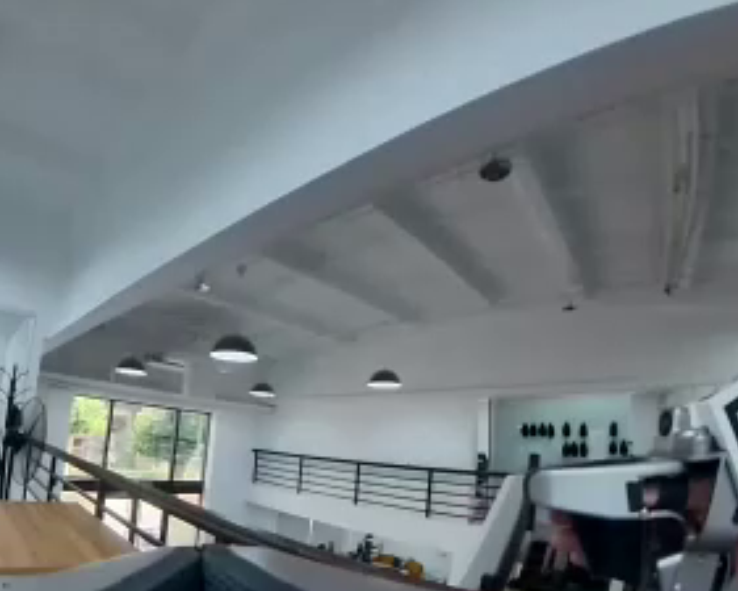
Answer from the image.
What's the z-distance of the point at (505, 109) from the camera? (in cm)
Roughly 117.5 cm
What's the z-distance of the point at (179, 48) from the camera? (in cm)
Roughly 240.3 cm
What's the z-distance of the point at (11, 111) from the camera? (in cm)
Roughly 230.7 cm
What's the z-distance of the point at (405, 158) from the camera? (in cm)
Roughly 136.3 cm
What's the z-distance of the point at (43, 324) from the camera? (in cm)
Roughly 333.3 cm
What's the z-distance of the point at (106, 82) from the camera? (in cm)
Roughly 245.2 cm
